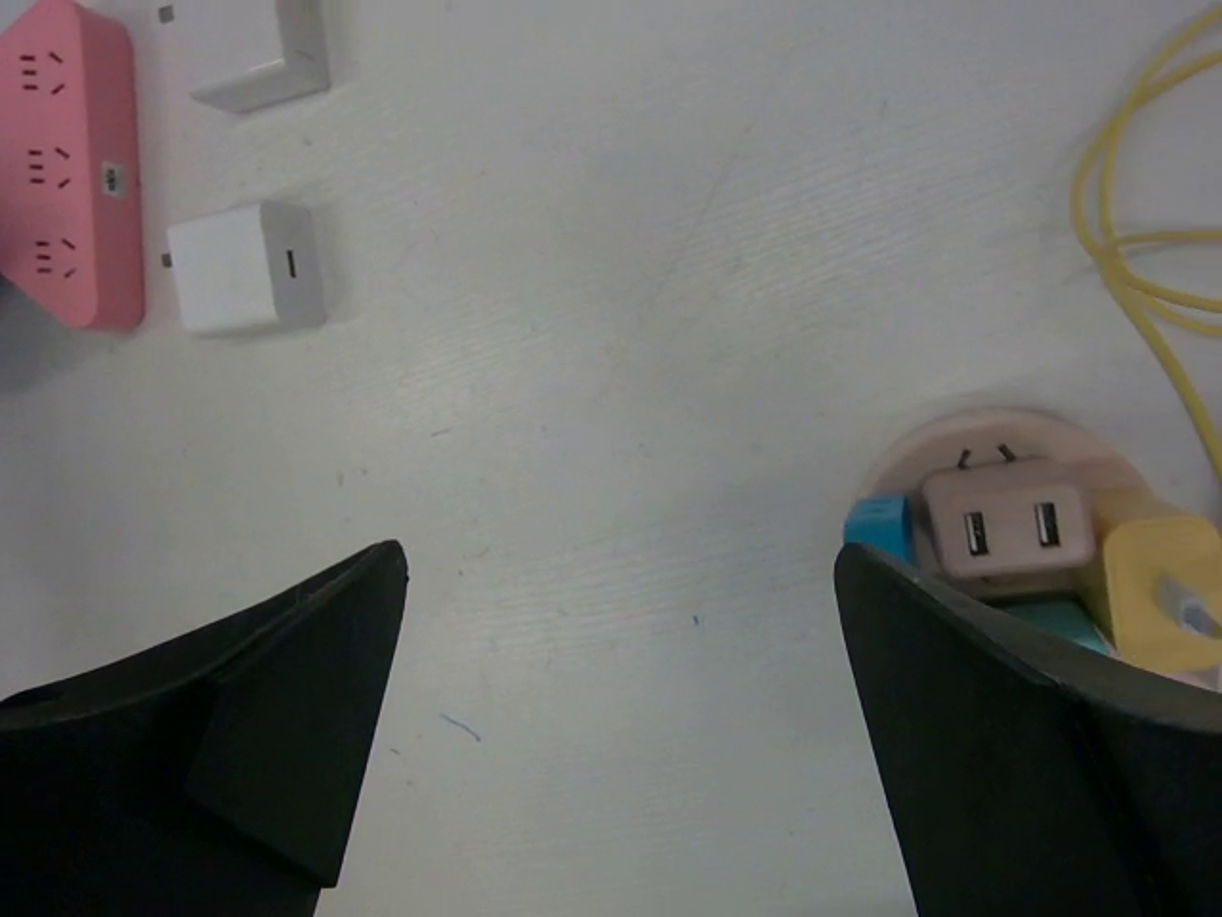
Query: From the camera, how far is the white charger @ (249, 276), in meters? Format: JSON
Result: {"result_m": 0.326}
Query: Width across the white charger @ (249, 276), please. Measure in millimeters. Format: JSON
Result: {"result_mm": 64}
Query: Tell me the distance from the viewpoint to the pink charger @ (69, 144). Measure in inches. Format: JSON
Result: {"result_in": 13.7}
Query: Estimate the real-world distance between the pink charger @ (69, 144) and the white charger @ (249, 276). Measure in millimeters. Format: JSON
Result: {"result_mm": 119}
